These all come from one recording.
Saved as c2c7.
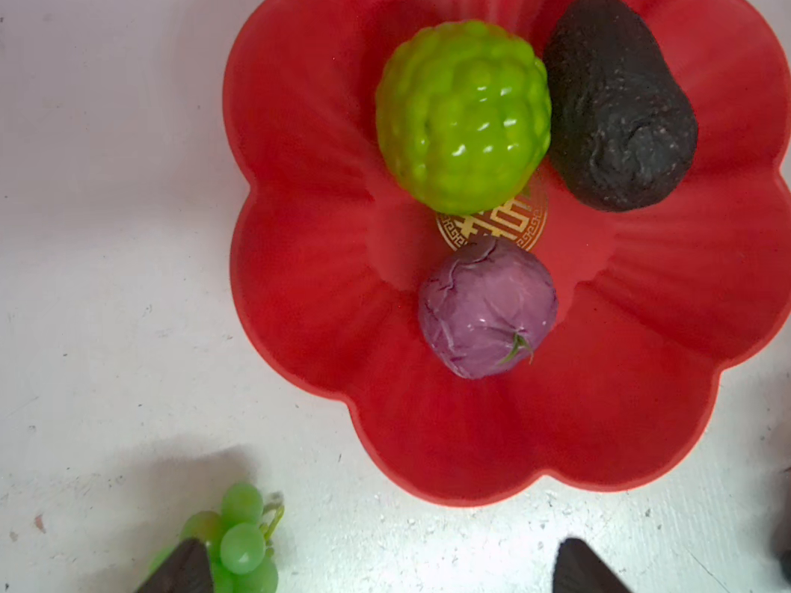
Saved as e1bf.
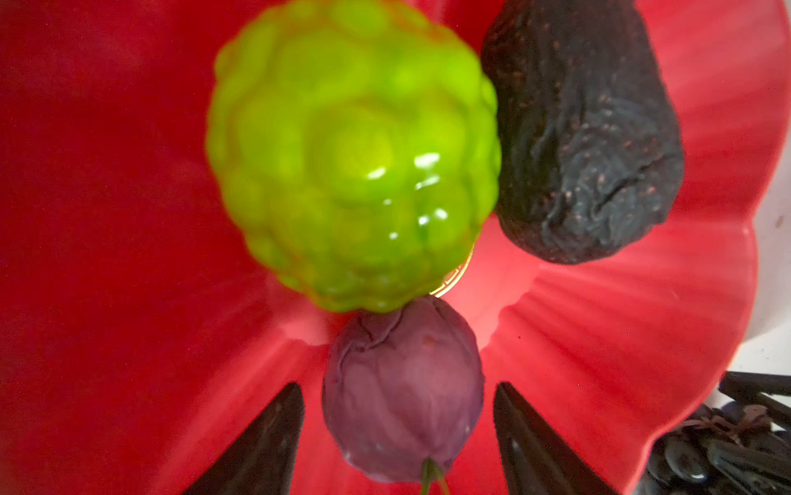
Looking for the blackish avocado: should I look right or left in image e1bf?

right

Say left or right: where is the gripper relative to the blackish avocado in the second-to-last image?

left

